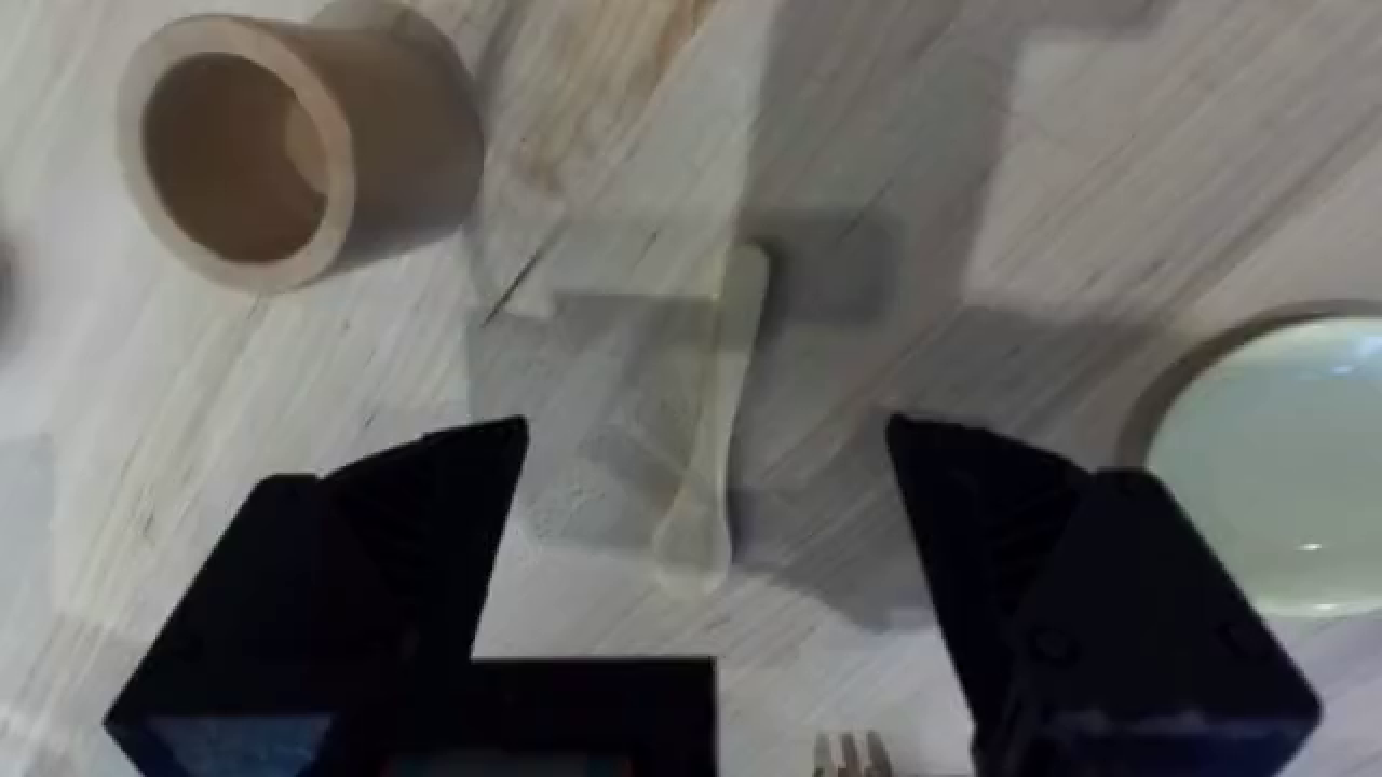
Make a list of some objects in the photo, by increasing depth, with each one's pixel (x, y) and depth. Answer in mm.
pale green plate: [1272, 450]; 196 mm
wooden cup: [266, 156]; 208 mm
white plastic spoon: [692, 547]; 239 mm

